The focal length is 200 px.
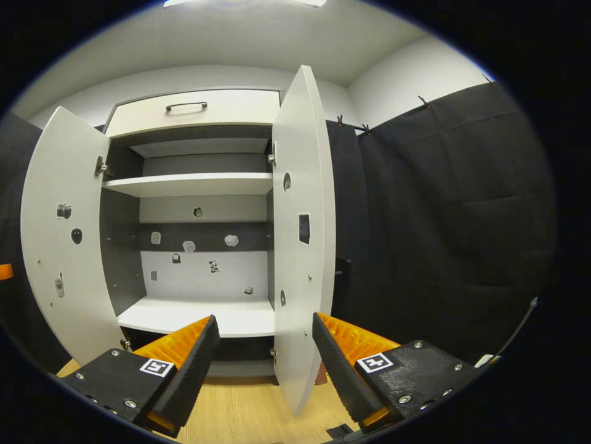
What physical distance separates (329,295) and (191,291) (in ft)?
0.893

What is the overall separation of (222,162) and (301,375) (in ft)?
1.082

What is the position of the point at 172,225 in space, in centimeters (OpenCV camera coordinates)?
(-19.5, 0.5, 26.9)

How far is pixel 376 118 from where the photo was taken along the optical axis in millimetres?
664

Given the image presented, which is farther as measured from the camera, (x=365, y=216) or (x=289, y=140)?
(x=365, y=216)

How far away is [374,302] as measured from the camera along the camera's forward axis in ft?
1.436

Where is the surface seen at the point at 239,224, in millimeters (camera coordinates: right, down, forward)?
(-91, 4, 311)

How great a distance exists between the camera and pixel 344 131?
0.469 meters

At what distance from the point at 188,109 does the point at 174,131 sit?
34 millimetres

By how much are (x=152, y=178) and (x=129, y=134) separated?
0.073 metres

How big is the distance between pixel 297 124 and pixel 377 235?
0.402m

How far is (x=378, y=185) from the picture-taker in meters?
0.460

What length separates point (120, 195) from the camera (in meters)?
0.189

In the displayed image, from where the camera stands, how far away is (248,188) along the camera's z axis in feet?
0.850

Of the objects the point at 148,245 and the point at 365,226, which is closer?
the point at 148,245

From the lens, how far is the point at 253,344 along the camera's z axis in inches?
10.44

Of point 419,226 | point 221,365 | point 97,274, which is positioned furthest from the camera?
point 419,226

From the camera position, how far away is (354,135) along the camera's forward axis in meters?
0.484

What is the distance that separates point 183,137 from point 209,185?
79 mm

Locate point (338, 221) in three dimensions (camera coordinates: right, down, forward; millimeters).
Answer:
(99, -1, 441)

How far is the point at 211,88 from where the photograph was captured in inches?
6.93

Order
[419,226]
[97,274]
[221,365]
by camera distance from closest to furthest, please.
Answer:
[97,274] → [221,365] → [419,226]

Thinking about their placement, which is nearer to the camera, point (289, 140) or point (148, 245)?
point (289, 140)
